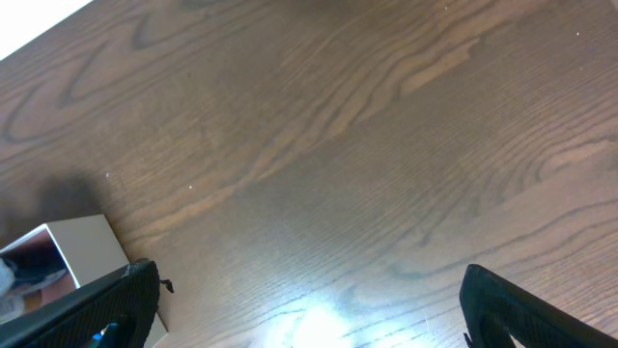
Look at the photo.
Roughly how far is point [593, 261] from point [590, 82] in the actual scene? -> 22.1 centimeters.
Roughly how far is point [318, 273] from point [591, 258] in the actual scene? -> 33.7 centimeters.
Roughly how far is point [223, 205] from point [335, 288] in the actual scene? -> 18.6 centimeters.
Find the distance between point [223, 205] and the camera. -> 42.7 centimeters.
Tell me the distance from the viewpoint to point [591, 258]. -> 38.2 centimeters.
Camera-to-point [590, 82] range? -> 38.6 centimeters.
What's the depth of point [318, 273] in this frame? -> 41.3 centimeters.
